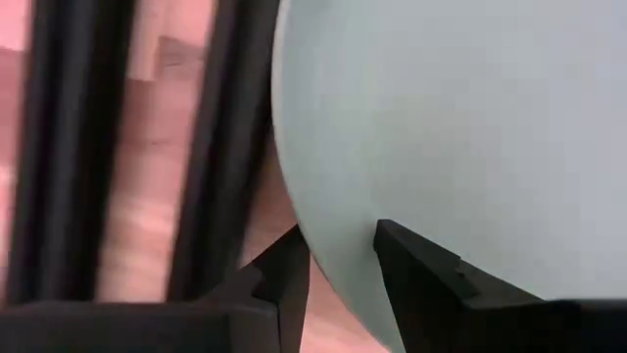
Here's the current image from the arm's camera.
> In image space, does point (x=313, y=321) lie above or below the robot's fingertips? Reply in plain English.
Point (x=313, y=321) appears below the robot's fingertips in the image.
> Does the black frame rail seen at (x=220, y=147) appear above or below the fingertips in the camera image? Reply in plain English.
In the camera image, the black frame rail seen at (x=220, y=147) is above the fingertips.
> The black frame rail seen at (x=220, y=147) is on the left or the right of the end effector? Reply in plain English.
The black frame rail seen at (x=220, y=147)? left.
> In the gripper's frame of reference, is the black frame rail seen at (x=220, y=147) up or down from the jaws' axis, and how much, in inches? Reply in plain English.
Approximately 1.1 in up.
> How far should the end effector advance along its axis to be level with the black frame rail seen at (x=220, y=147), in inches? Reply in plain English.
Close to 0.4 in.
